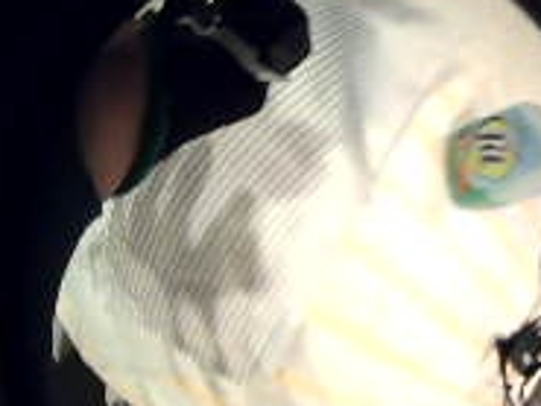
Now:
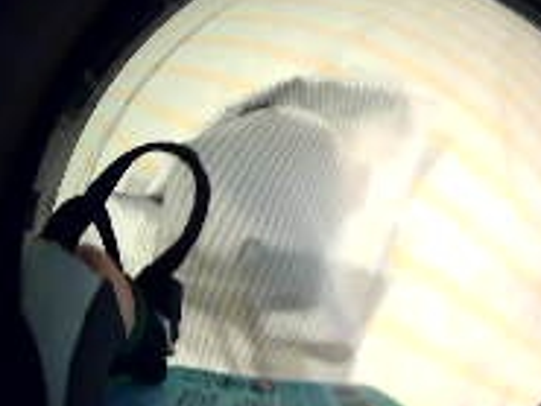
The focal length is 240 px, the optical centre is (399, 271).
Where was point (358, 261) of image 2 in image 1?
[384, 124]
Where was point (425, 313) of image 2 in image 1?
[434, 188]
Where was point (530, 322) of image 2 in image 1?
[516, 231]
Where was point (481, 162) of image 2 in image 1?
[483, 93]
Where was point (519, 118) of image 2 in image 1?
[513, 77]
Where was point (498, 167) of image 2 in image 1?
[496, 102]
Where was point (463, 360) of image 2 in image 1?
[463, 246]
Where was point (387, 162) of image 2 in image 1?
[416, 67]
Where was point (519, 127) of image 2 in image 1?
[513, 82]
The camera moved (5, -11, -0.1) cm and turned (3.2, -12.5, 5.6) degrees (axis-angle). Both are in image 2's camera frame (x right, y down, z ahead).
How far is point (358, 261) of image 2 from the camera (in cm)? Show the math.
In image 1: (384, 124)
Lens distortion: too large to triangulate
Depth by eye ≈ 19.3 cm
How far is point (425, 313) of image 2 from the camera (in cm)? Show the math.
In image 1: (434, 188)
Lens distortion: small
Without the rotation = (434, 188) rotated by (-3.2, 12.5, -5.6) degrees = (481, 193)
Disparity in y = 193 − 313 = -120 px
Pixels from centre = 193 − 271 = -78 px
Depth = (focal length × move down − pixels from centre × move ahead) ÷ disparity = (240 × (-11) − (-78) × (-0.1)) ÷ (-120) = (-2640 − 7.8) ÷ (-120) = -2647.8 ÷ (-120) = 22.1 cm
